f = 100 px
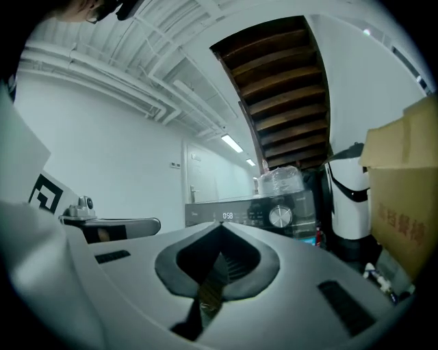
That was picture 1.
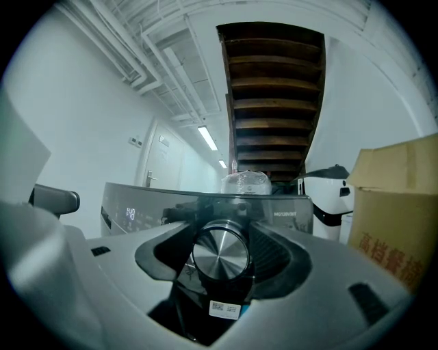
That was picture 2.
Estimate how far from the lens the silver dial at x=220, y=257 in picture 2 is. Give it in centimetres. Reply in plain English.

Estimated at 8.0 centimetres.

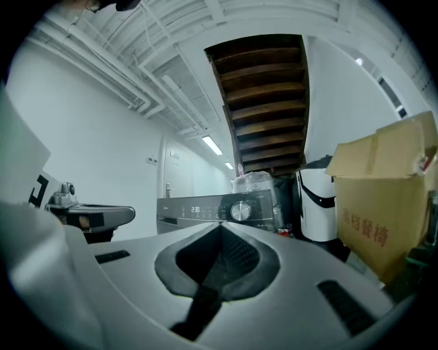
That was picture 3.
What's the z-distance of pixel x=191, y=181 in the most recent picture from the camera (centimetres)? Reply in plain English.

Approximately 255.1 centimetres.

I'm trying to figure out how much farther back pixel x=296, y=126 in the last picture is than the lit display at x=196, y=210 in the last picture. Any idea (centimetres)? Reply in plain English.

Pixel x=296, y=126 in the last picture sits 99.2 centimetres further back.

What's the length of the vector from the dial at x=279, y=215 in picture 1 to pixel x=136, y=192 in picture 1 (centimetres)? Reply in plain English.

They're about 147.3 centimetres apart.

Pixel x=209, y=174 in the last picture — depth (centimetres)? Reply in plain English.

It's about 359.2 centimetres away.

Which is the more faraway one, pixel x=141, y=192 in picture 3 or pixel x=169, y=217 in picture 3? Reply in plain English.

I think pixel x=141, y=192 in picture 3.

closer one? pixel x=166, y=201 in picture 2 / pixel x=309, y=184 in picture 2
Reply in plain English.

Pixel x=166, y=201 in picture 2, I think.

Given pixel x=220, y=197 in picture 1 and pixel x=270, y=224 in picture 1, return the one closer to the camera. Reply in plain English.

Pixel x=270, y=224 in picture 1 is closer.

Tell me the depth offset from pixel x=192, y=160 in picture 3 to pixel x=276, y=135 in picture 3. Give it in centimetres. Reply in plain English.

That's about -115.5 centimetres.

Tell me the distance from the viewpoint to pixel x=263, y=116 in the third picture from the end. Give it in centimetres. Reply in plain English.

Roughly 138.4 centimetres from the viewpoint.

